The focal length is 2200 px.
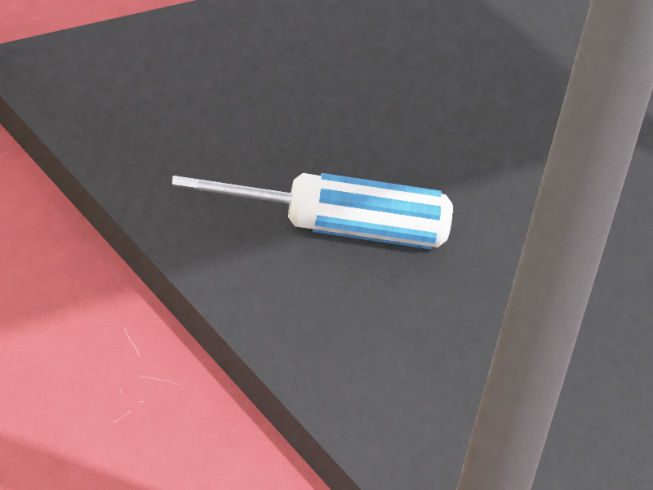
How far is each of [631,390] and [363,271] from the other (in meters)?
0.111

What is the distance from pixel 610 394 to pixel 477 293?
0.068 metres

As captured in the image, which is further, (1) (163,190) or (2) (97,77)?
(2) (97,77)

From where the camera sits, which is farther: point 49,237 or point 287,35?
point 287,35

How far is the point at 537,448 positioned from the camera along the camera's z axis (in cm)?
66.0

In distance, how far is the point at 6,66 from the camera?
0.909m

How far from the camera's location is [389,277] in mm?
839

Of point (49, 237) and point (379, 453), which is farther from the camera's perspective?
point (49, 237)

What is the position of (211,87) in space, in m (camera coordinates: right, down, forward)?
(-0.048, -0.066, 0.921)

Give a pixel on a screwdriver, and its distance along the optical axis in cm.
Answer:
(353, 207), 84.1 cm

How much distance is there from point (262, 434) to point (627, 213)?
206 mm

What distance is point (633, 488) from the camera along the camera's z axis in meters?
0.766

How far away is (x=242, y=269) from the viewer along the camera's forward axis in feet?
2.715

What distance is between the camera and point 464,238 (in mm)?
866

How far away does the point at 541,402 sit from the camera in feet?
2.118

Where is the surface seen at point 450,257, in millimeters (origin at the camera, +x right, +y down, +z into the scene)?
(48, 5, 855)

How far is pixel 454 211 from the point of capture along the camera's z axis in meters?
0.880

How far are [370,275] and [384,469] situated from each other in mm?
107
